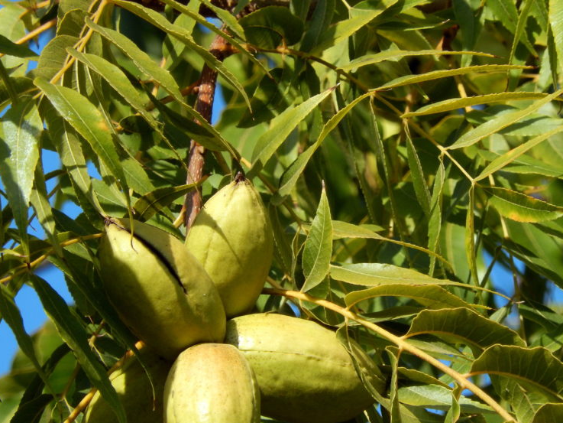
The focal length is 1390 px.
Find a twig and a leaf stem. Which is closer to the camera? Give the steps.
Twig: pixel (206, 113), depth ≈ 52.2 cm
Leaf stem: pixel (39, 261), depth ≈ 44.6 cm
Comparison: 44.6 < 52.2
Closer to the camera: leaf stem
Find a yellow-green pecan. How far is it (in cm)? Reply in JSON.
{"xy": [302, 368], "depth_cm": 41.5}
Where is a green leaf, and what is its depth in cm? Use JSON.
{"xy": [78, 345], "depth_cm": 40.7}
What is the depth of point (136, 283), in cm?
41.0
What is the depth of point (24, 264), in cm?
43.3
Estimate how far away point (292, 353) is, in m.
0.416
